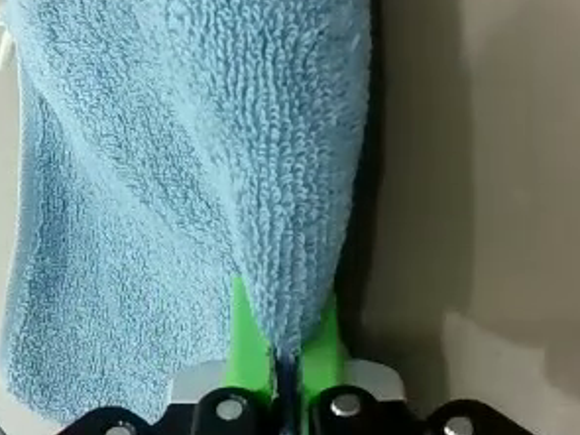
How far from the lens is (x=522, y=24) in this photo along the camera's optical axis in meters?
0.12

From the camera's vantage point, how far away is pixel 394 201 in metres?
0.16

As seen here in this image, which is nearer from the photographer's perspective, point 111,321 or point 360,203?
point 360,203

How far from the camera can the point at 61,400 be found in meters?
0.24

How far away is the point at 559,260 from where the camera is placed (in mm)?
129

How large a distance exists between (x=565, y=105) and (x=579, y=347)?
4.8 centimetres

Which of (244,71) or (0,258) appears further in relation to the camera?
(0,258)

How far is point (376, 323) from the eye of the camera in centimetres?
17.2

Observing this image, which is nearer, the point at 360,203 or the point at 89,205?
the point at 360,203

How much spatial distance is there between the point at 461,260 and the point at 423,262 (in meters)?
0.01

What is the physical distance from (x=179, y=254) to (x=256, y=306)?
6.5 cm

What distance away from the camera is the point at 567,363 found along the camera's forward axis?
0.13 metres

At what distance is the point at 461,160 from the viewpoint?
13.8cm

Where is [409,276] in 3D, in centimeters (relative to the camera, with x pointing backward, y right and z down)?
(-15.9, 2.7, 1.4)

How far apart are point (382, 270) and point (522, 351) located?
3.9 centimetres

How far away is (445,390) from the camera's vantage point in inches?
6.39

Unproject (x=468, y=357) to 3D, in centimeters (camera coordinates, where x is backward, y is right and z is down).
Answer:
(-15.4, 4.0, 3.2)

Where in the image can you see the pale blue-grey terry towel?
[181,142]
